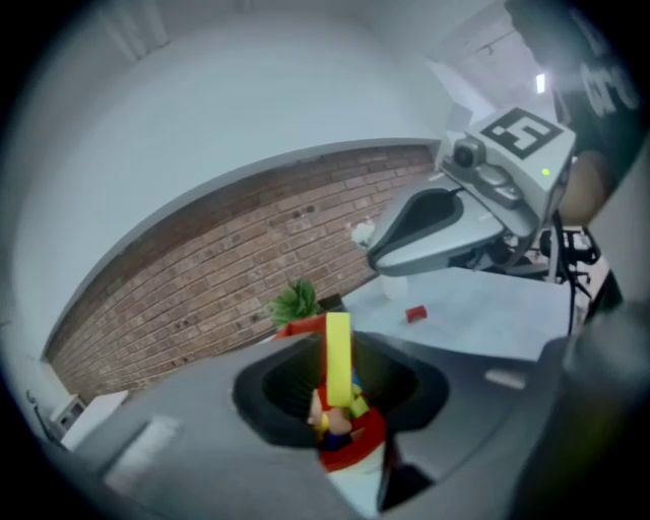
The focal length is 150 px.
Q: How far is the spot at pixel (340, 211) to the spot at pixel (418, 217)?
Options: 64.6 centimeters | 133.2 centimeters
A: 64.6 centimeters
Q: what is distance of the spot at pixel (418, 217) to the camera
Options: 6.4 centimeters | 13.4 centimeters
A: 13.4 centimeters
Q: Looking at this photo, is the spot at pixel (454, 228) or the spot at pixel (247, 170) farther from where the picture was taken?
Options: the spot at pixel (247, 170) | the spot at pixel (454, 228)
A: the spot at pixel (247, 170)
Q: Which one is closer up, the spot at pixel (374, 355) or the spot at pixel (323, 284)?
Options: the spot at pixel (374, 355) | the spot at pixel (323, 284)
A: the spot at pixel (374, 355)
Q: Tell me: the spot at pixel (403, 216) or the spot at pixel (340, 211), which is nearer the camera?
Options: the spot at pixel (340, 211) | the spot at pixel (403, 216)
A: the spot at pixel (403, 216)
